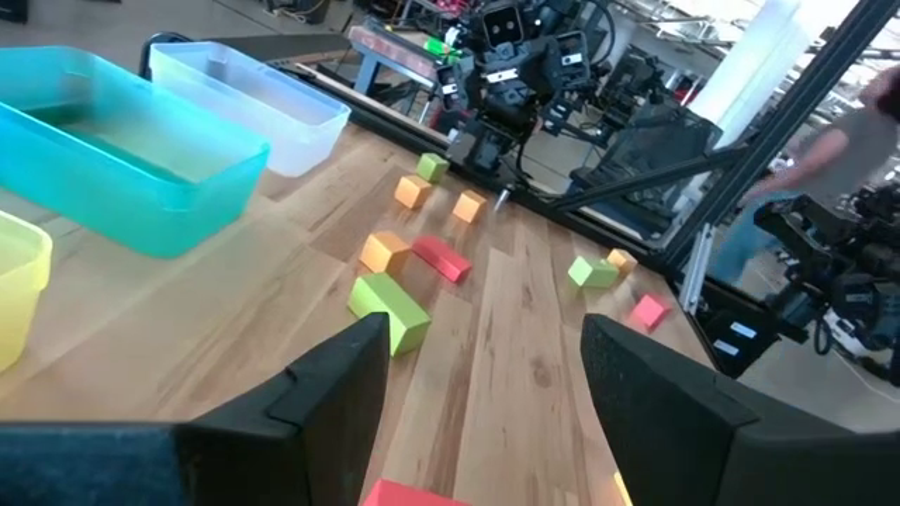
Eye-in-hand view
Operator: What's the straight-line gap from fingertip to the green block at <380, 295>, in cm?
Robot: It measures 24.0 cm.
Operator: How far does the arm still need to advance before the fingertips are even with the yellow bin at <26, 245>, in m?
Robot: 0.099 m or so.
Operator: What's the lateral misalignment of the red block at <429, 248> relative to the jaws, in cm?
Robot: Should be 3.6 cm left.
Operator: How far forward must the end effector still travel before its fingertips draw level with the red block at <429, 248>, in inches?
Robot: About 13.8 in, forward only.
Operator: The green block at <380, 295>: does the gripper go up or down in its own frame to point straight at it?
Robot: In the gripper's own frame, the vertical direction toward the green block at <380, 295> is down.
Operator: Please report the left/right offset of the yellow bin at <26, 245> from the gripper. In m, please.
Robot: 0.206 m left to line up with the yellow bin at <26, 245>.
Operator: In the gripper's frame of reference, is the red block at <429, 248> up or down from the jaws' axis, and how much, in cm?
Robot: The gripper's vertical error to the red block at <429, 248>, expressed in its own frame, is 9.7 cm down.
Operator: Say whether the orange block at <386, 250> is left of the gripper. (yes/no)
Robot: Yes
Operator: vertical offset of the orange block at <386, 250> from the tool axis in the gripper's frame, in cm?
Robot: The up/down offset of the orange block at <386, 250> from the tool axis, in gripper coordinates, is 7.6 cm down.
